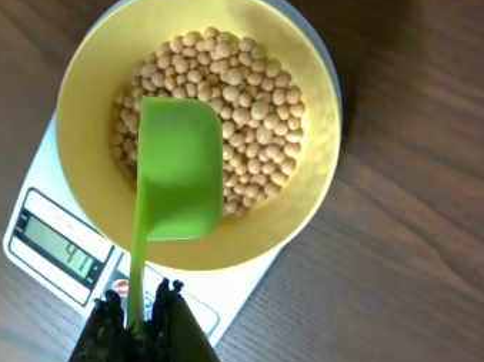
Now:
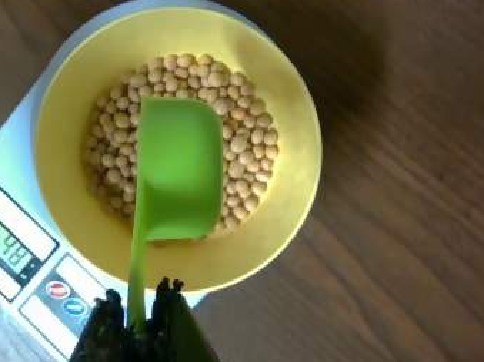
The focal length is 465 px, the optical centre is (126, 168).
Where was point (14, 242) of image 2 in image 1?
[75, 249]
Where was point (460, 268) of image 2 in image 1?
out of view
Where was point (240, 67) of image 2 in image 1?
[247, 32]
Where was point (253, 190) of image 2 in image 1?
[286, 153]
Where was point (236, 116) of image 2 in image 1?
[252, 81]
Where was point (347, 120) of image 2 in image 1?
[381, 57]
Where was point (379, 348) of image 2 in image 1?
[474, 296]
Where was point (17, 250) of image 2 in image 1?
[79, 256]
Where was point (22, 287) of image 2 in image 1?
[90, 290]
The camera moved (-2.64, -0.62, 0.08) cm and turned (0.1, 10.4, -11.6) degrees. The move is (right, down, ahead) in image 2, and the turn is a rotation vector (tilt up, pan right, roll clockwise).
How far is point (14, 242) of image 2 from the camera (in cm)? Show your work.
In image 1: (75, 249)
Lens distortion: small
Corrected for the turn = (75, 249) rotated by (-0.1, -10.4, 11.6) degrees = (-29, 232)
Disparity in x = -29 − 14 = -43 px
Pixels from centre = -29 − 126 = -155 px
Depth = (focal length × move right − pixels from centre × move ahead) ÷ disparity = (465 × (-2.64) − (-155) × 0.08) ÷ (-43) = (-1227.6 − (-12.4)) ÷ (-43) = -1215.2 ÷ (-43) = 28.3 cm
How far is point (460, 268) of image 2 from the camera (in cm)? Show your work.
In image 1: out of view, so can't triangulate
Depth ≈ 24.3 cm
